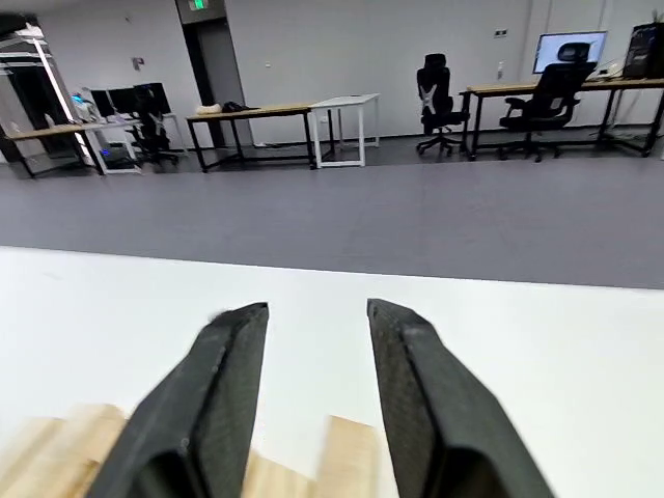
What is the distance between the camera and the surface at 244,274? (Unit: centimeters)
about 43.7 cm
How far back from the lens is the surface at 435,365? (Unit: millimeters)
about 63 mm
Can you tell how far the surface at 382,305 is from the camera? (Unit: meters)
about 0.087 m
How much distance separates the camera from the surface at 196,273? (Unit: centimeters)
about 45.5 cm
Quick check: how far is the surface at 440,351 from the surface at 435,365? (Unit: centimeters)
about 0.4 cm
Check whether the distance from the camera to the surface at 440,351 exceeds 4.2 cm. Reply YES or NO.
YES
